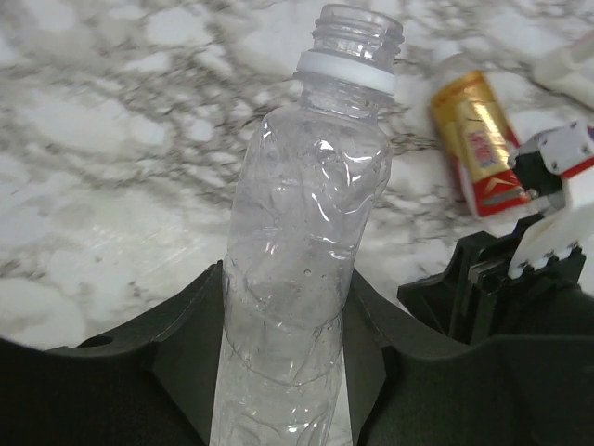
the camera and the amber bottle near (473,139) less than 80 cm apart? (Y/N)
Y
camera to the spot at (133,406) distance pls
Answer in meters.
About 0.061 m from the camera.
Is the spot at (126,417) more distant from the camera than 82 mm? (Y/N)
N
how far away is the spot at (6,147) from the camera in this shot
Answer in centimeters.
It's about 28.5 cm away.
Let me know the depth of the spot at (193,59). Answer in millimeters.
336 mm from the camera.
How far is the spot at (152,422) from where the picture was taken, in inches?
2.7 in, roughly.
